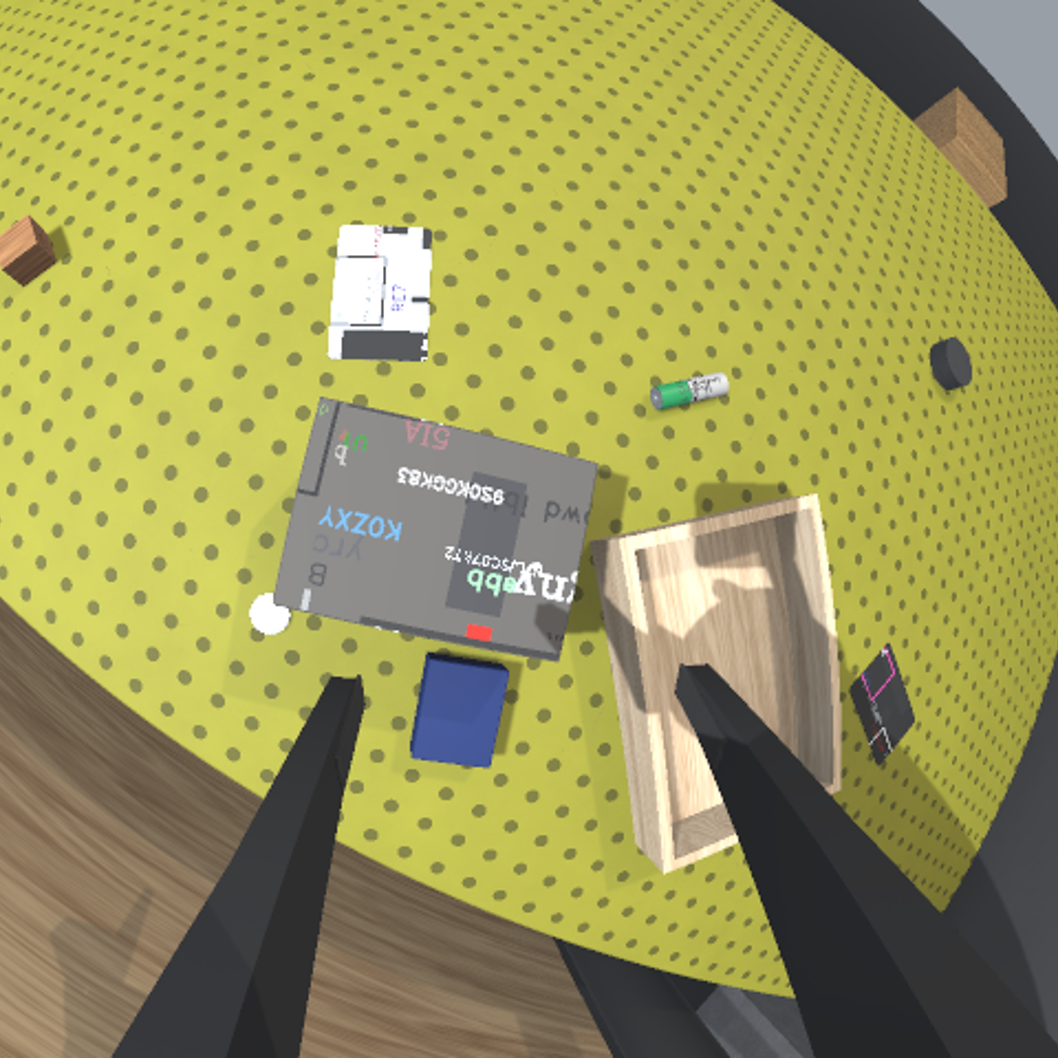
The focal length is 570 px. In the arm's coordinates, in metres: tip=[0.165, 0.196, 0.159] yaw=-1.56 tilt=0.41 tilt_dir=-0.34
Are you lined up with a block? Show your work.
Block: pixel (459, 710)
Where the gripper would land: (450, 618)
Offset right in the picture ≈ 0.010 m
Offset up in the picture ≈ -0.053 m
Picture right, in the arm's axes = (cos(yaw), sin(yaw)) = (cos(-1.56), sin(-1.56)) = (0.011, -1.000)
Picture up, in the arm's axes = (-sin(yaw), cos(yaw)) = (1.000, 0.011)
Move = offset right * picture right + offset up * picture up = 0.010 * (0.011, -1.000) + (-0.053) * (1.000, 0.011) = (-0.053, -0.011) m
New position = tip + move = (0.165, 0.196) + (-0.053, -0.011) = (0.112, 0.185) m
Distance to move = sqrt((-0.053)^2 + (-0.011)^2) = 0.054 m
Lined up (within 0.02 m)? 0.054 >= 0.02, so no
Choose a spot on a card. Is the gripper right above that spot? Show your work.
Card: pixel (382, 294)
Where the gripper would land: (450, 618)
Offset right in the picture ≈ -0.025 m
Offset up in the picture ≈ 0.169 m
Picture right, in the arm's axes = (cos(yaw), sin(yaw)) = (cos(-1.56), sin(-1.56)) = (0.011, -1.000)
Picture up, in the arm's axes = (-sin(yaw), cos(yaw)) = (1.000, 0.011)
Move = offset right * picture right + offset up * picture up = -0.025 * (0.011, -1.000) + 0.169 * (1.000, 0.011) = (0.169, 0.027) m
New position = tip + move = (0.165, 0.196) + (0.169, 0.027) = (0.334, 0.223) m
Distance to move = sqrt(0.169^2 + 0.027^2) = 0.171 m
Lined up (within 0.02 m)? 0.171 >= 0.02, so no
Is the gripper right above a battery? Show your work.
Battery: pixel (688, 391)
Where the gripper would land: (450, 618)
Offset right in the picture ≈ 0.149 m
Offset up in the picture ≈ 0.115 m
Picture right, in the arm's axes = (cos(yaw), sin(yaw)) = (cos(-1.56), sin(-1.56)) = (0.011, -1.000)
Picture up, in the arm's axes = (-sin(yaw), cos(yaw)) = (1.000, 0.011)
Move = offset right * picture right + offset up * picture up = 0.149 * (0.011, -1.000) + 0.115 * (1.000, 0.011) = (0.117, -0.148) m
New position = tip + move = (0.165, 0.196) + (0.117, -0.148) = (0.282, 0.048) m
Distance to move = sqrt(0.117^2 + (-0.148)^2) = 0.189 m
Lined up (within 0.02 m)? 0.189 >= 0.02, so no
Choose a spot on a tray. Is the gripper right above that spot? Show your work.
Tray: pixel (732, 624)
Where the gripper would land: (450, 618)
Offset right in the picture ≈ 0.181 m
Offset up in the picture ≈ -0.023 m
Picture right, in the arm's axes = (cos(yaw), sin(yaw)) = (cos(-1.56), sin(-1.56)) = (0.011, -1.000)
Picture up, in the arm's axes = (-sin(yaw), cos(yaw)) = (1.000, 0.011)
Move = offset right * picture right + offset up * picture up = 0.181 * (0.011, -1.000) + (-0.023) * (1.000, 0.011) = (-0.021, -0.181) m
New position = tip + move = (0.165, 0.196) + (-0.021, -0.181) = (0.144, 0.015) m
Distance to move = sqrt((-0.021)^2 + (-0.181)^2) = 0.182 m
Lined up (within 0.02 m)? 0.182 >= 0.02, so no
